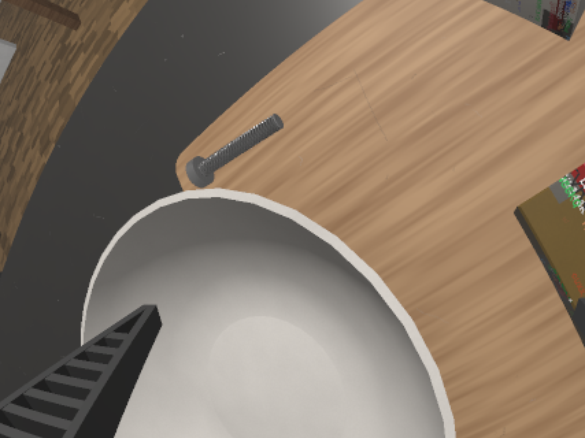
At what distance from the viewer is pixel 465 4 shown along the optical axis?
0.140 metres

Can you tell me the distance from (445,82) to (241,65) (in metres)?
0.105

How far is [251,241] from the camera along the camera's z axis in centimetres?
15.4

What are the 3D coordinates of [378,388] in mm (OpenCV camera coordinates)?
(32, 65, 140)

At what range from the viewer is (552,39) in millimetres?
122

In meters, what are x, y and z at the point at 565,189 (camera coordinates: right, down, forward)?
(0.079, -0.009, 0.096)

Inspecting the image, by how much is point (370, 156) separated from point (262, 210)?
0.184ft

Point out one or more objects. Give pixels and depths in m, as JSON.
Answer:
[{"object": "bowl", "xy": [271, 385], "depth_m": 0.170}, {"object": "bolt", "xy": [229, 152], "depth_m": 0.181}]

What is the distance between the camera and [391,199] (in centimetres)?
15.2

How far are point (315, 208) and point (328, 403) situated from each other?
0.084 m

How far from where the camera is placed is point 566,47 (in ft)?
0.390

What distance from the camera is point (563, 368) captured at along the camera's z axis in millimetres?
114

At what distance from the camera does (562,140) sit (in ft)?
0.394

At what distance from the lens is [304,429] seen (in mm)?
161
